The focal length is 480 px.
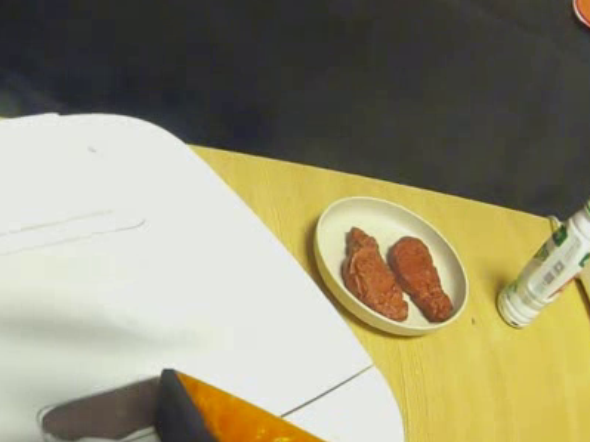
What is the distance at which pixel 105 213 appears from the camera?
0.679 feet

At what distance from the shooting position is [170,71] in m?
0.61

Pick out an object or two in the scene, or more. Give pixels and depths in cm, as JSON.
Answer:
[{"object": "white rice cooker", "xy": [45, 286], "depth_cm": 16.8}]

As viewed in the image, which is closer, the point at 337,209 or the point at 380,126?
the point at 337,209

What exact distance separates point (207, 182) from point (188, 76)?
431 mm

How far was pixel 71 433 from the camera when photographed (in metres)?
0.13

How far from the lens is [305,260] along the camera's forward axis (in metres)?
0.51

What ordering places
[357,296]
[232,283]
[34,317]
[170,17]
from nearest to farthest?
[34,317], [232,283], [357,296], [170,17]

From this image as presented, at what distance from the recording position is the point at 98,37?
558 millimetres

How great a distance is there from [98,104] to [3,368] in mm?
586

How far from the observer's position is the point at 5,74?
1.876 ft

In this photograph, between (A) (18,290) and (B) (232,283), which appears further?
(B) (232,283)

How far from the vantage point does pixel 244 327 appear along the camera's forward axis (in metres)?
0.19

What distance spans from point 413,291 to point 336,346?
0.34m

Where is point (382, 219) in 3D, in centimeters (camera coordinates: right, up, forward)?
(11.2, 0.1, 59.2)

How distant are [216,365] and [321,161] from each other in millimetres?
592

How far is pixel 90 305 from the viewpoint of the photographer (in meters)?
0.17

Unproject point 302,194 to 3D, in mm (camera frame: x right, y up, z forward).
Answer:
(10, 38, 624)
